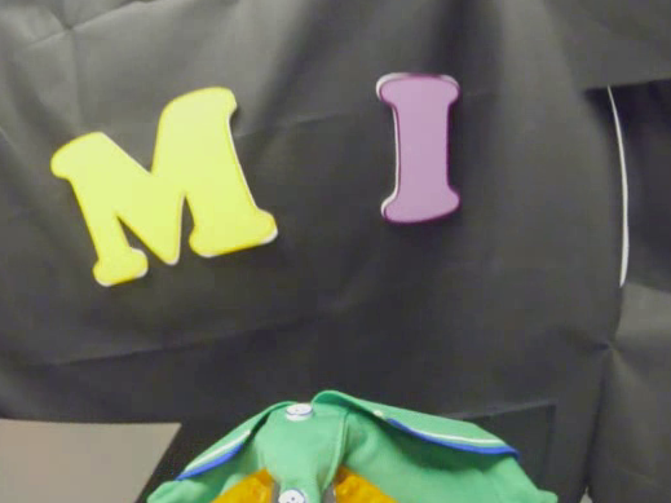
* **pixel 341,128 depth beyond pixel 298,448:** 0.539m
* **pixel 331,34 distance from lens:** 0.619m
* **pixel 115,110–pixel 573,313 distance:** 0.938m
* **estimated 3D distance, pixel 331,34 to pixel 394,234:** 0.425m
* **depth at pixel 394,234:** 0.739m
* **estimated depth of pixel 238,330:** 0.761m
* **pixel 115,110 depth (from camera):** 0.619m
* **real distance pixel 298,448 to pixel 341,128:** 0.626m
